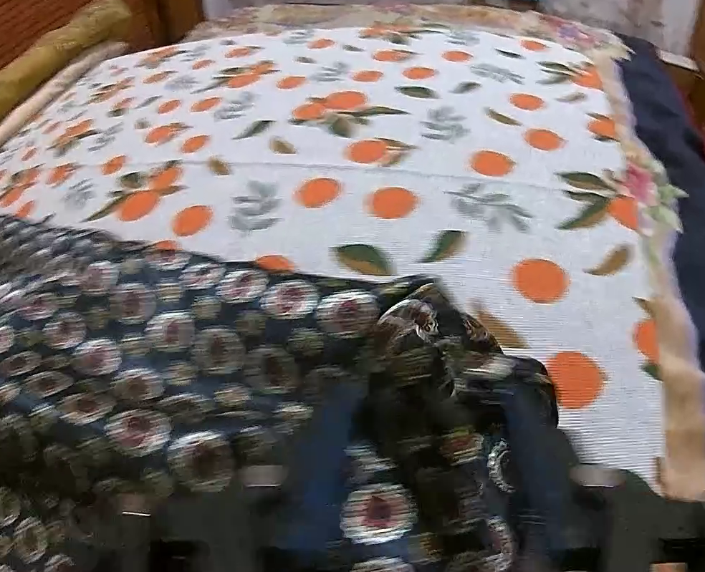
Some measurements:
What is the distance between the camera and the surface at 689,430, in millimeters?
Approximately 306 millimeters.
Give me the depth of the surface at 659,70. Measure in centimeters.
81.2 centimeters from the camera.
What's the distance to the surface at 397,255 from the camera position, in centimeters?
It's roughly 15.8 centimeters from the lens.
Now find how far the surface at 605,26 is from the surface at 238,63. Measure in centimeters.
~184.9 centimeters
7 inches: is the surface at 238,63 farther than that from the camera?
Yes.
